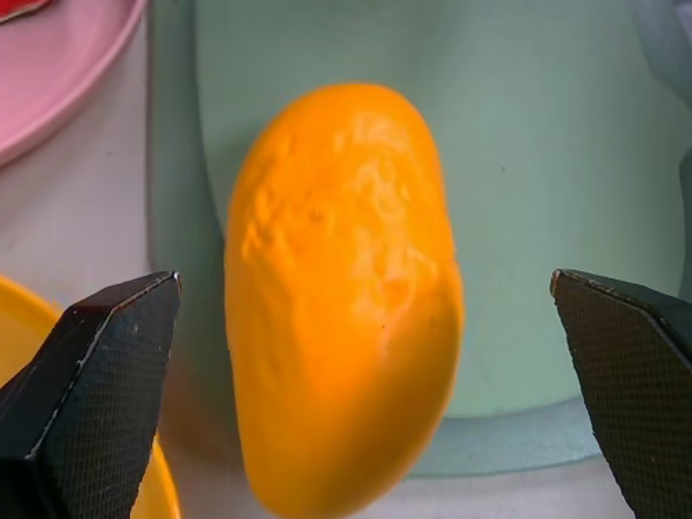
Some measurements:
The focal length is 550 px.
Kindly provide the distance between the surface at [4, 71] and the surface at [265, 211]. ~0.130m.
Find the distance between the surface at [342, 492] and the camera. ~0.112m.
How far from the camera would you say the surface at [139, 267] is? ~0.166m.
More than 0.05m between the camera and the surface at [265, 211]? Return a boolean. True
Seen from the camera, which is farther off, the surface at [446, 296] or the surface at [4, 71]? The surface at [4, 71].
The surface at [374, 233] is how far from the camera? ~0.113m.
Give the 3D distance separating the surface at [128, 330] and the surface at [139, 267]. ~0.095m.
